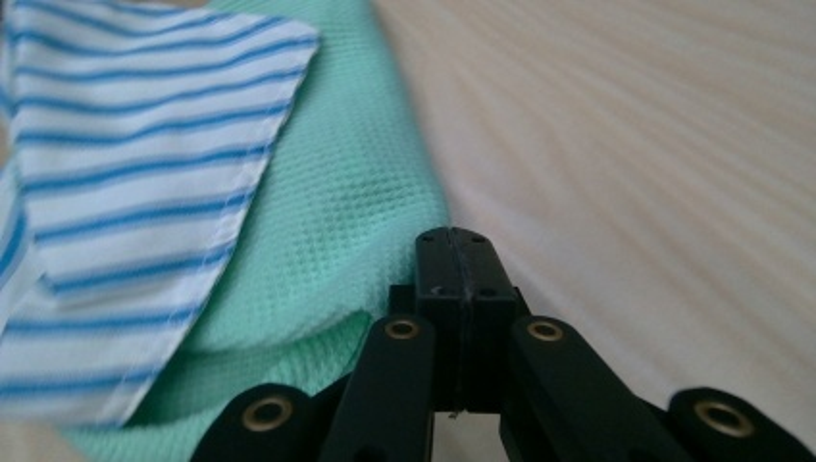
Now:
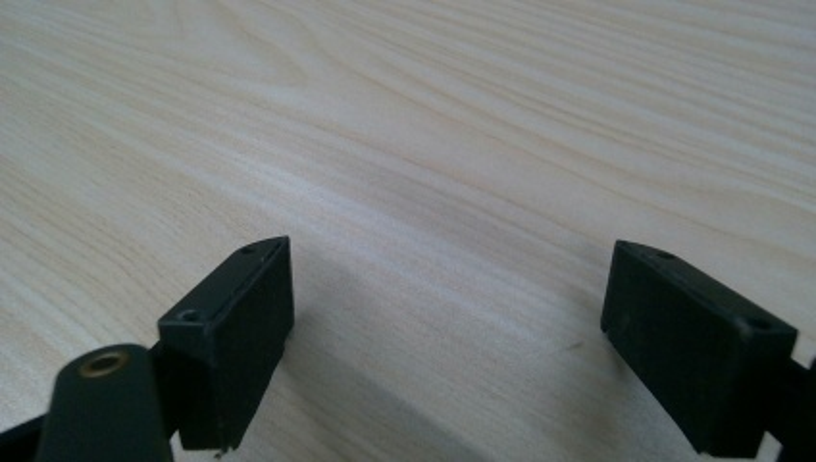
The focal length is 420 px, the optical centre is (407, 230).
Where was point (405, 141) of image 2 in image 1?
[641, 333]
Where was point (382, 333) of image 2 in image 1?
out of view
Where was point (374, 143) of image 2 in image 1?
[604, 324]
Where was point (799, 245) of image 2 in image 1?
out of view
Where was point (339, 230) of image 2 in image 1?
hidden
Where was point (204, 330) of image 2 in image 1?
on the gripper
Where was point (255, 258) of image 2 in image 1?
on the gripper
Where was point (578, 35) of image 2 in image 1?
out of view
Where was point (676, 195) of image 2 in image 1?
out of view
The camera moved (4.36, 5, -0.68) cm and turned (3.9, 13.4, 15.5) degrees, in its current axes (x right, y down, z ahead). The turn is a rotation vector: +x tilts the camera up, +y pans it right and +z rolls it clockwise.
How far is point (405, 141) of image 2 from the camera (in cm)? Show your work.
Match in image 1: (641, 333)
Lens distortion: small
Without the rotation = (641, 333) rotated by (-3.9, -13.4, -15.5) degrees = (549, 303)
Parallax in y = 303 - 141 = 162 px
Pixels from centre = 303 - 230 = 73 px
Depth = (focal length · move down - pixels from centre · move ahead) / parallax = (420 · 5 - 73 · (-0.68)) / 162 = (2100 - (-49.64)) / 162 = 2149.64 / 162 = 13.3 cm
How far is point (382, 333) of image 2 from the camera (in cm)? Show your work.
Match in image 1: out of view, so can't triangulate
Depth by eye ≈ 10.2 cm
